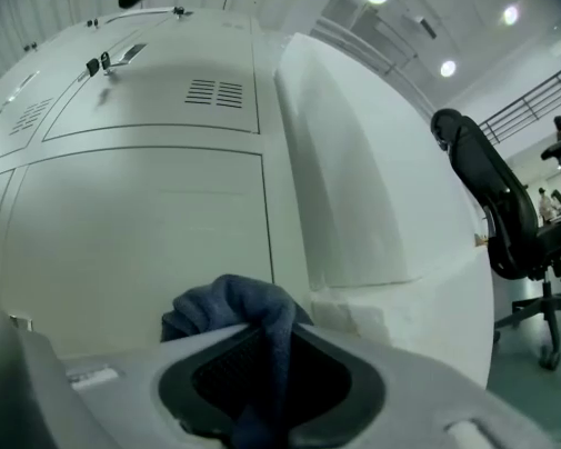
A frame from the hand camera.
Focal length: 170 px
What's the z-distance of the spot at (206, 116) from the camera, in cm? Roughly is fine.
16 cm
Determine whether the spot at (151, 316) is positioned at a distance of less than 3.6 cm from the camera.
Nope
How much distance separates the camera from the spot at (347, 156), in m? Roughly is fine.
0.17 m
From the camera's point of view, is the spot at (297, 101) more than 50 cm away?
Nope
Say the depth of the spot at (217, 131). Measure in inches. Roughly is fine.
6 in
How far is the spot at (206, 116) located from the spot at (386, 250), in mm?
225 mm
